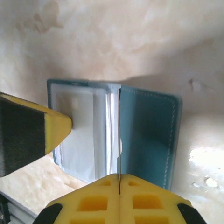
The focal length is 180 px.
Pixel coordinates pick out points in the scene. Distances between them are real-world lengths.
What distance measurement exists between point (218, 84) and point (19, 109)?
140 millimetres

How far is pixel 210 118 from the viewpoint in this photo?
4.86 inches

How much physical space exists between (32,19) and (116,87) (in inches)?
5.04

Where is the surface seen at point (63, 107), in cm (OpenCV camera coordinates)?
(-5.0, -0.4, 19.0)

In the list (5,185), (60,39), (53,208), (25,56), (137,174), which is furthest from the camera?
(5,185)

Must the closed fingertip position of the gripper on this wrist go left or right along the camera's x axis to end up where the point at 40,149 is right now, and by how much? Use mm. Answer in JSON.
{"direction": "left", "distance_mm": 63}

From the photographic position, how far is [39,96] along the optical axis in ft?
0.74

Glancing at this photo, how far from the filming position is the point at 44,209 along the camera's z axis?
6.1 cm

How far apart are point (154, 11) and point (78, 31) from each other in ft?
0.24

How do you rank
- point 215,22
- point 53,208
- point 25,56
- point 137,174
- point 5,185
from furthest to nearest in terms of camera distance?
point 5,185, point 25,56, point 137,174, point 215,22, point 53,208

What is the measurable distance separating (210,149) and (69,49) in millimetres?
152

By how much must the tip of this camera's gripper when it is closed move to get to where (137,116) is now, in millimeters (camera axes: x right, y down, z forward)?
(15, -33, 50)

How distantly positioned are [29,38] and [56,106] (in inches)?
3.43

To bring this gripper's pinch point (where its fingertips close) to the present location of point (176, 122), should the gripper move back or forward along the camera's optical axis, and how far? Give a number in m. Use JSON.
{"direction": "forward", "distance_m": 0.034}

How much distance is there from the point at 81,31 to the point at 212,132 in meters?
0.14

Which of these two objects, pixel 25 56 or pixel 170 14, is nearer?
pixel 170 14

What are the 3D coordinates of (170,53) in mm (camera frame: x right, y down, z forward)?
(42, -42, 129)

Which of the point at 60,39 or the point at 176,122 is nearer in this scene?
the point at 176,122

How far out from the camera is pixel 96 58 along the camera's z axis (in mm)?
166

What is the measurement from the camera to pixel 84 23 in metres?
0.17

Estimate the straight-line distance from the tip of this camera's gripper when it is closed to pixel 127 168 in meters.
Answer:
0.07

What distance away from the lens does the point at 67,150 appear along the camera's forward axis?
19.9 centimetres

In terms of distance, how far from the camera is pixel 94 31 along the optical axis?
16.2cm

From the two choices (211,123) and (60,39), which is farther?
(60,39)

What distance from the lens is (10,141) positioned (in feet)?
0.45

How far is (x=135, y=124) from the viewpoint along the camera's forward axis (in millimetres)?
145

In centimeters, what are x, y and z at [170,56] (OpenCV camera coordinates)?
(4.2, -4.0, 13.0)
